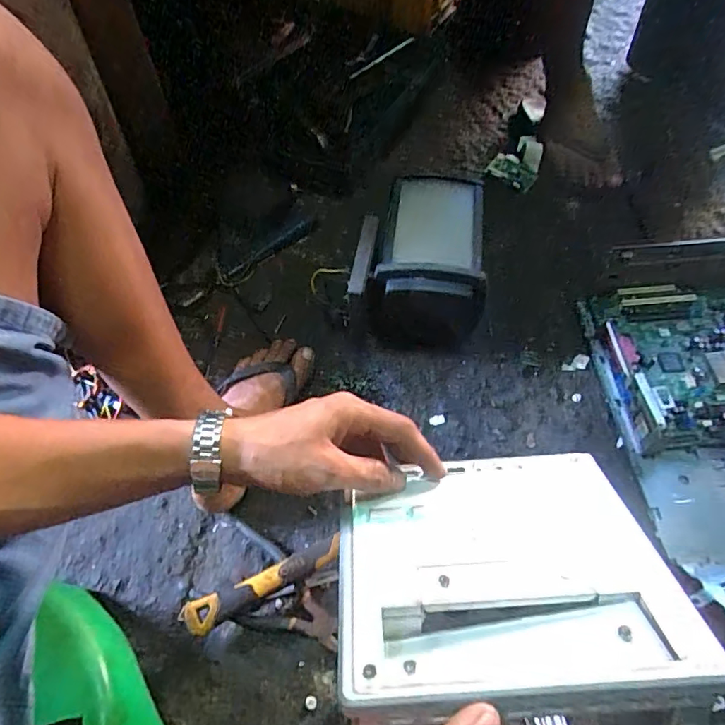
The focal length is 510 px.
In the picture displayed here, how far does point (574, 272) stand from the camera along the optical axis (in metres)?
0.768

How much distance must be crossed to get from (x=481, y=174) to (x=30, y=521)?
0.854 m

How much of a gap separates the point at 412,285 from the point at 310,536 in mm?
333

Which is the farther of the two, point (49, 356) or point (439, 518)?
point (49, 356)

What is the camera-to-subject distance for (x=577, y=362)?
0.723m

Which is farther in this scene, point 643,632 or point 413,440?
point 413,440

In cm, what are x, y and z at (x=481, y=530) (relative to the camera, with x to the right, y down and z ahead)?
(7.8, 11.0, 33.4)

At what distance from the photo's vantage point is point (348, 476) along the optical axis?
33.8cm

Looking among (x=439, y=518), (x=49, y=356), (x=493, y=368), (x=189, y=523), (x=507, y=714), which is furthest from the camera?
(x=493, y=368)

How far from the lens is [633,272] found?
2.404 feet

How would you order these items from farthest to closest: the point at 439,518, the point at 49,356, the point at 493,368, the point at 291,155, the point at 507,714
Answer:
1. the point at 291,155
2. the point at 493,368
3. the point at 49,356
4. the point at 439,518
5. the point at 507,714

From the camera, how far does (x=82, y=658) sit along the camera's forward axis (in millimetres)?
417

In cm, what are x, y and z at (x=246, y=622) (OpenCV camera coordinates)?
(-12.8, 28.5, 55.5)

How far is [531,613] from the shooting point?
29.5 cm

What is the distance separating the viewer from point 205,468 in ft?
1.074

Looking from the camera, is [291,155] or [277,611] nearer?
[277,611]

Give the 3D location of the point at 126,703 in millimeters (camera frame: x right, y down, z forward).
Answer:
(-195, 282, 418)

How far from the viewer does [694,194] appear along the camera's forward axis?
86.5 centimetres

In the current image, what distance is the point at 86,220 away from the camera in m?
0.395

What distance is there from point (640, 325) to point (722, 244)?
0.504ft

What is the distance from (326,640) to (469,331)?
432mm

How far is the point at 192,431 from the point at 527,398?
50.3 cm

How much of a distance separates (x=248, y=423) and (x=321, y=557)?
288 millimetres
